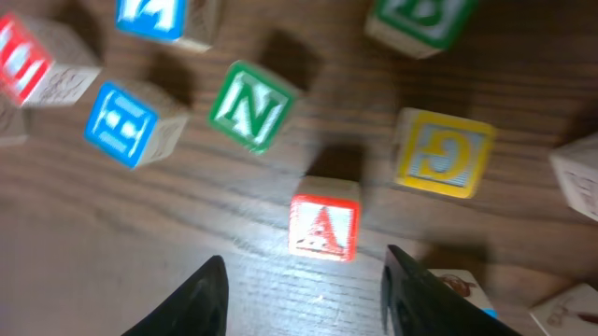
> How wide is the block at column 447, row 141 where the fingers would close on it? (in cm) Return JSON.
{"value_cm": 3.2}
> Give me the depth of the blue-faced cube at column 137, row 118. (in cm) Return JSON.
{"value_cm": 13.5}
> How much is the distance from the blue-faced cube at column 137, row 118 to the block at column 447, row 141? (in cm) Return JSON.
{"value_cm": 13.1}
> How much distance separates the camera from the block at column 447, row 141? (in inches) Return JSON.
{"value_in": 4.5}
